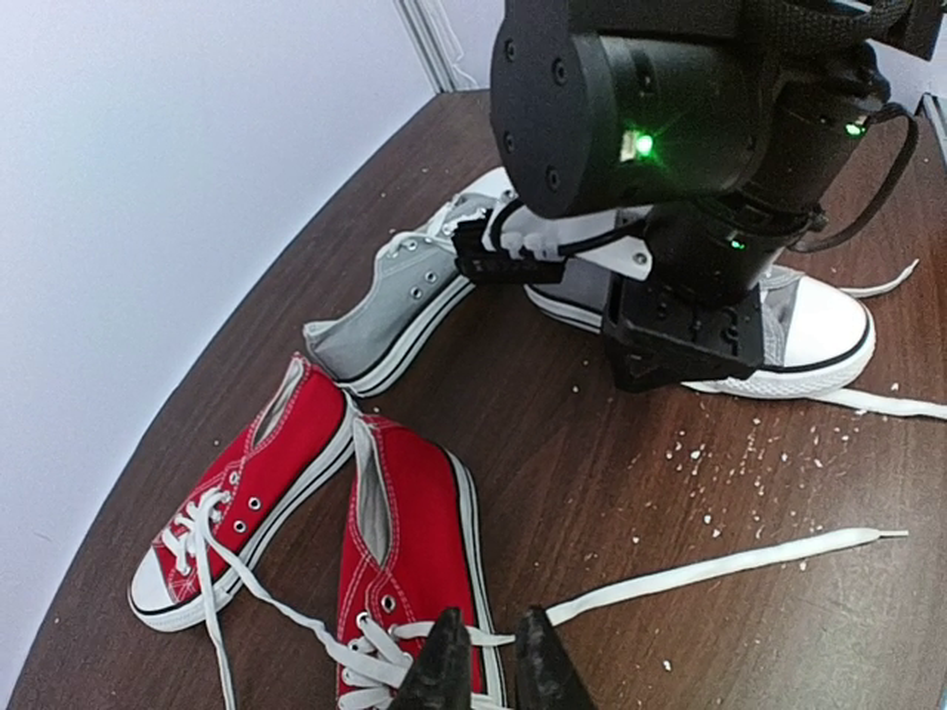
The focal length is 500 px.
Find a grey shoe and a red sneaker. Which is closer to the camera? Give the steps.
Grey shoe: at (366, 348), depth ≈ 35.4 cm
Red sneaker: at (298, 443), depth ≈ 32.0 cm
Comparison: 32.0 < 35.4
Answer: red sneaker
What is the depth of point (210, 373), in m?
0.487
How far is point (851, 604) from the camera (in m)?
0.191
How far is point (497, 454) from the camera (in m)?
0.318
